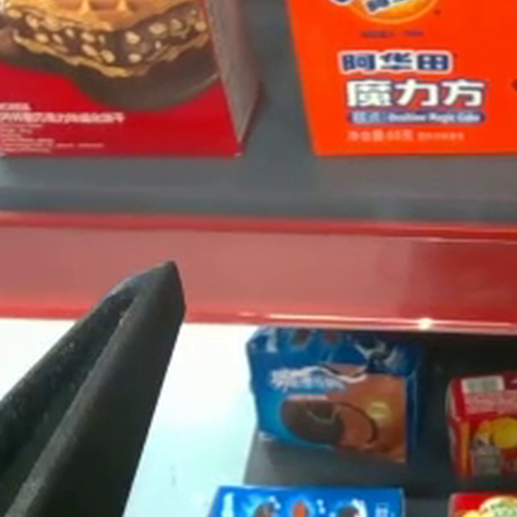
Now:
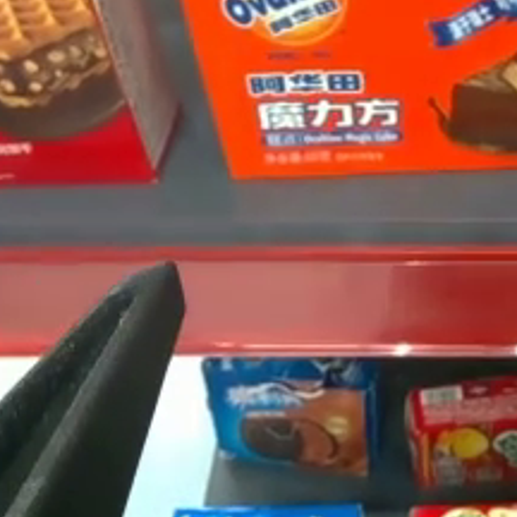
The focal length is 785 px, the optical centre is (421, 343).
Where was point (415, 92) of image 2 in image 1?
[501, 74]
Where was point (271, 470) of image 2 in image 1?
[311, 453]
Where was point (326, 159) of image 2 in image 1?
[408, 138]
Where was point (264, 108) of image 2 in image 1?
[353, 86]
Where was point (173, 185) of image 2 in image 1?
[255, 159]
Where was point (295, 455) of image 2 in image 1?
[335, 439]
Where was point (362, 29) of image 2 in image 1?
[456, 10]
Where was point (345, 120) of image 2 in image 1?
[431, 100]
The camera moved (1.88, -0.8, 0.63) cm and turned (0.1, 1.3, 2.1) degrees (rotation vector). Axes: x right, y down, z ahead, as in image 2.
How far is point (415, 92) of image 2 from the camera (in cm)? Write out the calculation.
In image 1: (501, 74)
Lens distortion: small
Without the rotation = (501, 74) rotated by (-0.1, -1.3, -2.1) degrees = (473, 74)
Shift in x = 473 - 415 = 58 px
Pixels from centre = 473 - 421 = 52 px
Depth = (focal length * move right - pixels from centre * move ahead) / shift = (785 * 1.88 - 52 * 0.63) / 58 = (1475.8 - 32.76) / 58 = 1443.04 / 58 = 24.9 cm
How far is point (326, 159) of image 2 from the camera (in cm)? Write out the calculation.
In image 1: (408, 138)
Lens distortion: small
Without the rotation = (408, 138) rotated by (-0.1, -1.3, -2.1) degrees = (383, 140)
Shift in x = 383 - 326 = 57 px
Pixels from centre = 383 - 421 = -38 px
Depth = (focal length * move right - pixels from centre * move ahead) / shift = (785 * 1.88 - (-38) * 0.63) / 57 = (1475.8 - (-23.94)) / 57 = 1499.74 / 57 = 26.3 cm
